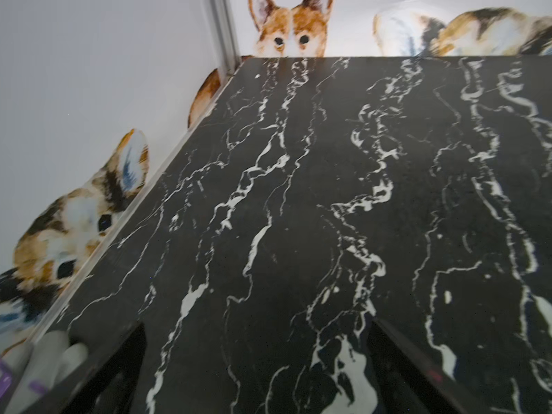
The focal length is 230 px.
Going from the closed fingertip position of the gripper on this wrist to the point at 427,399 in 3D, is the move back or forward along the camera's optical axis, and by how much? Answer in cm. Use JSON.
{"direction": "back", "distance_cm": 2.2}

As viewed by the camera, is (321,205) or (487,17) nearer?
(321,205)

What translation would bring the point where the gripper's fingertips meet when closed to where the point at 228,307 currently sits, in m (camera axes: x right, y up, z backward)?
(-0.030, -0.024, -0.083)

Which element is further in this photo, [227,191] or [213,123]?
[213,123]

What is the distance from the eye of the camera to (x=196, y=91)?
1.321 ft

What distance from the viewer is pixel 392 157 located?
9.85 inches

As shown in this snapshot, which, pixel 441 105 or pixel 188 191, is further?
pixel 441 105

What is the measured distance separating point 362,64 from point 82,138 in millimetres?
393

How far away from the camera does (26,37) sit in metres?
0.183

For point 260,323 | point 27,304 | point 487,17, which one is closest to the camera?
point 260,323

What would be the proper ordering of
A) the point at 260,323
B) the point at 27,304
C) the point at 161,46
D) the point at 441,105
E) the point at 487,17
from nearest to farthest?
1. the point at 260,323
2. the point at 27,304
3. the point at 441,105
4. the point at 161,46
5. the point at 487,17

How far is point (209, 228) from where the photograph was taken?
0.221 meters

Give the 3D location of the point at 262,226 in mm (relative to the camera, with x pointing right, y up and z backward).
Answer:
(-14, -17, -217)

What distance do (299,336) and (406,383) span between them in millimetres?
88

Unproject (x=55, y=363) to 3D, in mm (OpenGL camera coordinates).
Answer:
(-144, -95, -141)

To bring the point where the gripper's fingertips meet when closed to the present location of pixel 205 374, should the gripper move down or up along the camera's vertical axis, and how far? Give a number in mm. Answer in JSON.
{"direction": "down", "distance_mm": 57}

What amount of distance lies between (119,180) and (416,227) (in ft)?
1.105

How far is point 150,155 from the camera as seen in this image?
13.00 inches

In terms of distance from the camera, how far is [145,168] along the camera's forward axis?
32.4cm

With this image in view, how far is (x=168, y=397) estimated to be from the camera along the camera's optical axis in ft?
0.488

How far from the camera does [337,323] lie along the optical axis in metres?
0.166

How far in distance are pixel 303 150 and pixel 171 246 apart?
0.563 ft

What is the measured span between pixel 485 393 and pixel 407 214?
0.376 ft

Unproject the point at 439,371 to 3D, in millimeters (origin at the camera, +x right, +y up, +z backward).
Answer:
(48, -45, -73)

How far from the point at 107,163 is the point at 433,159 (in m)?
0.365

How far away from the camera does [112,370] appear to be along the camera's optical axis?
0.225 ft

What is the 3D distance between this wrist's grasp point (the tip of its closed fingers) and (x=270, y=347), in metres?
0.077
